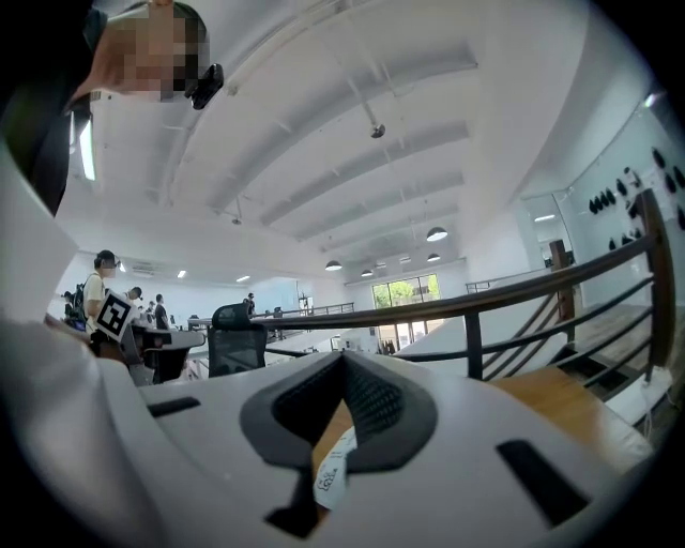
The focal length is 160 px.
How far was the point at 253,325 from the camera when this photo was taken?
0.894m

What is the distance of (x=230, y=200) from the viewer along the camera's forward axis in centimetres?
302.5

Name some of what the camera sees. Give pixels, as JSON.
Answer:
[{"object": "pouch", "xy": [330, 472]}]

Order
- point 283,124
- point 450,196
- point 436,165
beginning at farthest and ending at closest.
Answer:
point 450,196
point 436,165
point 283,124

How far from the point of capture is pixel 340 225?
4.918m

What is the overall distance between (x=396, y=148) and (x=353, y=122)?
108.5 centimetres

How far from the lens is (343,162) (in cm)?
296.0

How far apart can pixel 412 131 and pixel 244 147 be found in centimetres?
297.6

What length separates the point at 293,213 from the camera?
4410mm

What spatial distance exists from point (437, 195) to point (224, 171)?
202.36 inches

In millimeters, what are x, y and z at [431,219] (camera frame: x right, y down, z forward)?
(2911, -1614, 4686)

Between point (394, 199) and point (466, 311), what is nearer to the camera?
point (466, 311)

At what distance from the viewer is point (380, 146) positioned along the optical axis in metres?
2.608

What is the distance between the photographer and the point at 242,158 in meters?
2.294

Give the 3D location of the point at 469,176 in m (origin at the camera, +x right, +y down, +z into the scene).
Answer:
(3.049, -2.245, 2.924)

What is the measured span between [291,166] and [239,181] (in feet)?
3.779

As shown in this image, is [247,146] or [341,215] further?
[341,215]

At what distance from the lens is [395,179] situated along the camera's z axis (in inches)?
136.69
